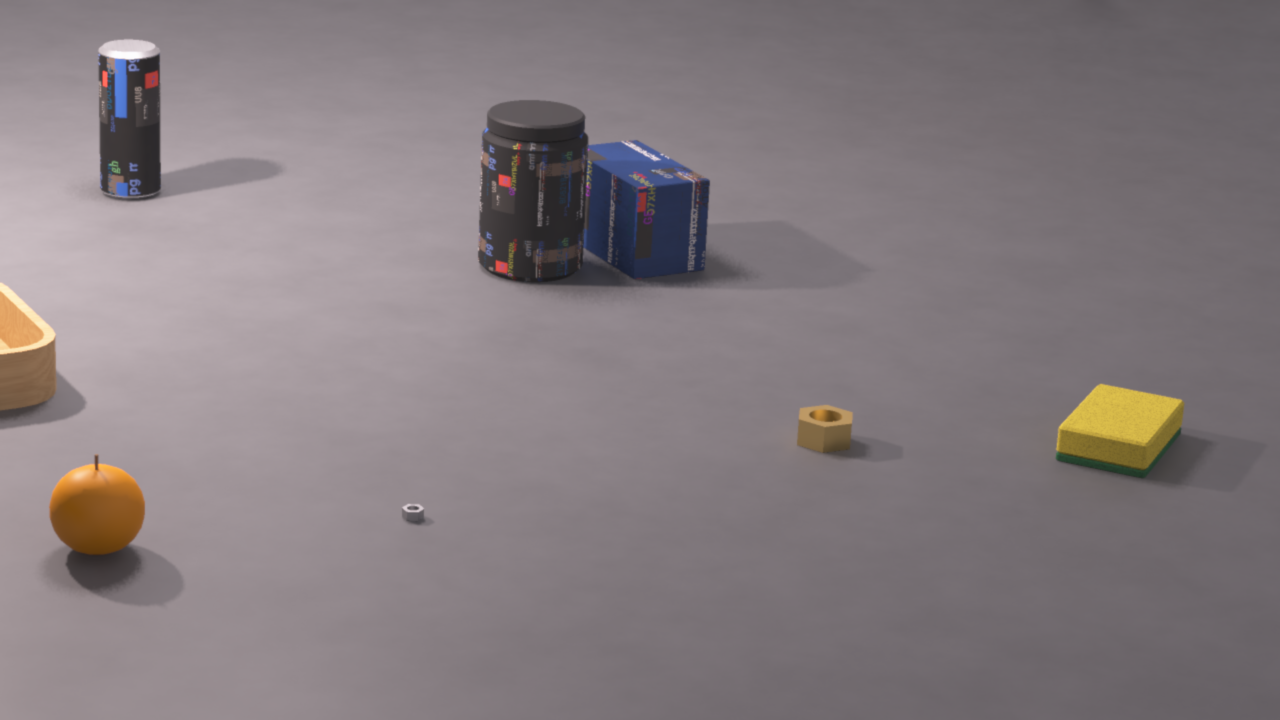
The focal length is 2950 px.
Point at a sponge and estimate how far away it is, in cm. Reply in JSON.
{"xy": [1120, 431], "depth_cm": 212.0}
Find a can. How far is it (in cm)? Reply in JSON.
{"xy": [129, 119], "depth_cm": 257.1}
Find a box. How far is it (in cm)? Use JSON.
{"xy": [644, 211], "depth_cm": 244.9}
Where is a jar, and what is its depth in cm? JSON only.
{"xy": [533, 191], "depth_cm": 241.4}
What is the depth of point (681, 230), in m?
2.47
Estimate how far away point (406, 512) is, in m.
1.97
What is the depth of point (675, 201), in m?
2.46
